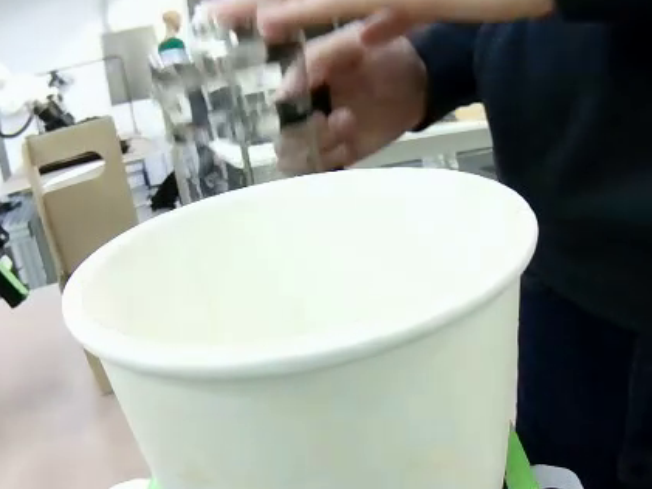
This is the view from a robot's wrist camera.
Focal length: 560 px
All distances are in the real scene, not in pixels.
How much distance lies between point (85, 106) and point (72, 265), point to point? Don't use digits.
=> nineteen feet
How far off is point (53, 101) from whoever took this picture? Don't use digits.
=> six feet
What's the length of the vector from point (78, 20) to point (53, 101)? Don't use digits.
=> fourteen feet
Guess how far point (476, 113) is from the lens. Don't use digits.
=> six feet
